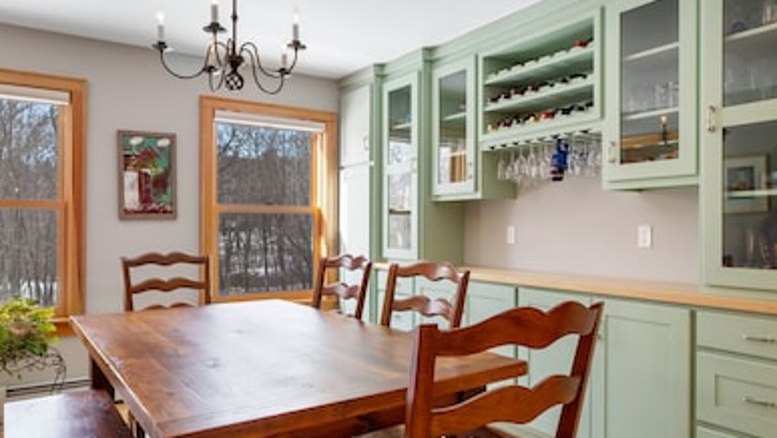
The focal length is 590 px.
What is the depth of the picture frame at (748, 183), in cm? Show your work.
Opposite edges: (745, 155), (745, 212)
Actual span ≈ 23.2 cm
Span in pixels = 212 − 155 = 57 px
Depth = focal length × actual span / span in pixels = 590 × 23.2 / 57 = 240.1 cm
